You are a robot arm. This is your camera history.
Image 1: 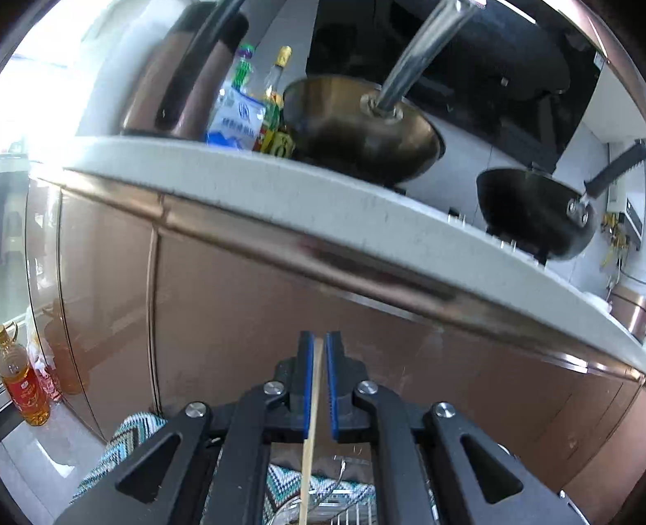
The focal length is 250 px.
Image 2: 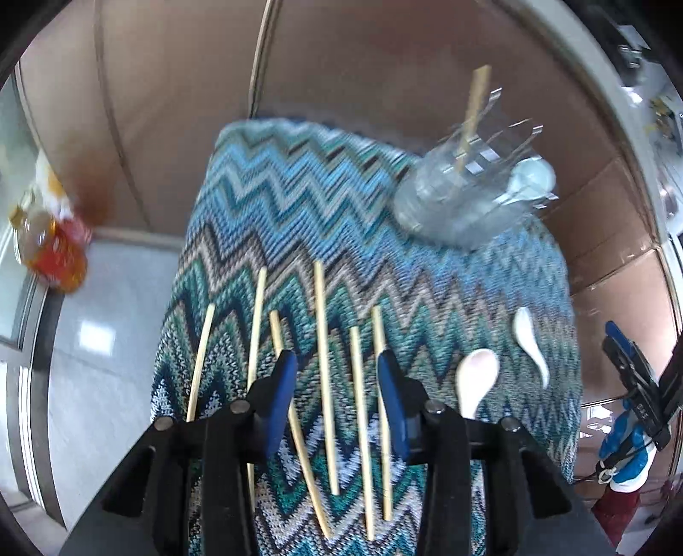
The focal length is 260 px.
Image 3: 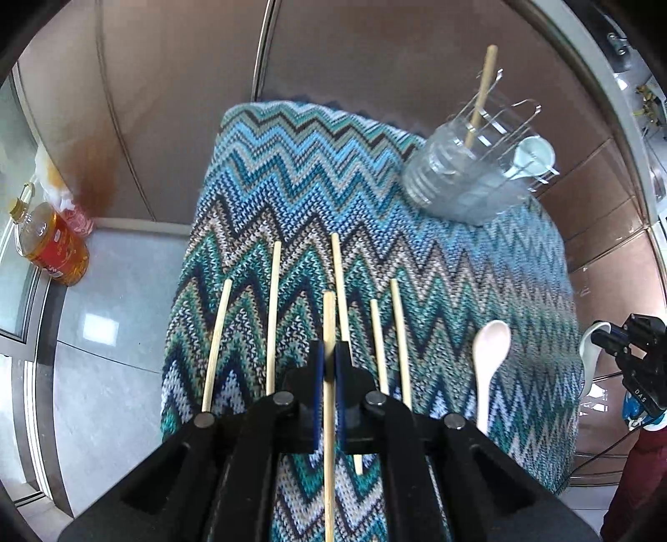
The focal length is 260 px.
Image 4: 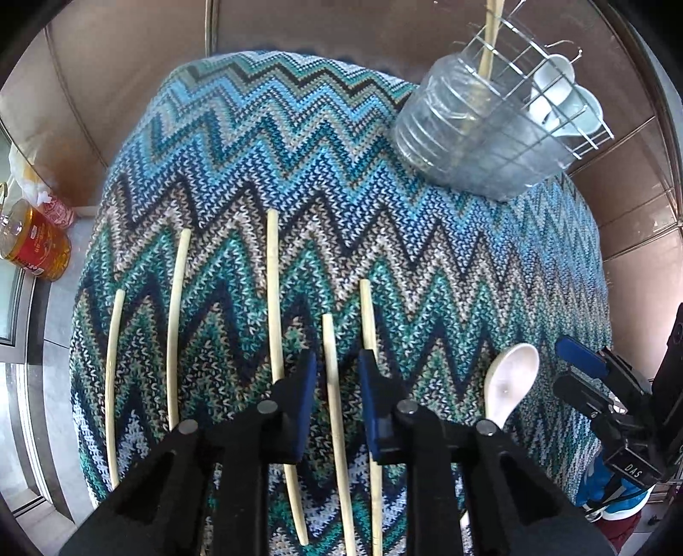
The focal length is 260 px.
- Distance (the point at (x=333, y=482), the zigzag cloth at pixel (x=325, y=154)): 19.6 centimetres.
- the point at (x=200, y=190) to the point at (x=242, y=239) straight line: 4.2 centimetres.
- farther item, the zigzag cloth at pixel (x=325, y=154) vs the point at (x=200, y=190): The zigzag cloth at pixel (x=325, y=154).
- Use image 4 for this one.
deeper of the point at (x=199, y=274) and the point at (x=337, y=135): The point at (x=337, y=135).
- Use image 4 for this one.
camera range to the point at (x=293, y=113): 16.0 centimetres.
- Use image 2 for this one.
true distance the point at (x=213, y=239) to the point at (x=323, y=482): 20.9 centimetres.
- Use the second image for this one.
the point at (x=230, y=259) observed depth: 19.4 centimetres.
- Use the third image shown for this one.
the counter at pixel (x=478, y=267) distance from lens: 25.6 centimetres.
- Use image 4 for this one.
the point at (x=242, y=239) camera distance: 13.0 centimetres.
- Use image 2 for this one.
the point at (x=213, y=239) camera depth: 19.2 centimetres.
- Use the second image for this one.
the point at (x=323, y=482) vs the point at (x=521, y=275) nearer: The point at (x=323, y=482).
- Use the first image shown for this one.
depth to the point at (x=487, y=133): 59.7 centimetres.
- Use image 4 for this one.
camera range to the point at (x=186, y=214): 12.2 centimetres.
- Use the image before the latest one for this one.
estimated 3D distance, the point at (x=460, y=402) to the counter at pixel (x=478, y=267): 15.0 centimetres.
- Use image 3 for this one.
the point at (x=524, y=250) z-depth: 29.9 centimetres.
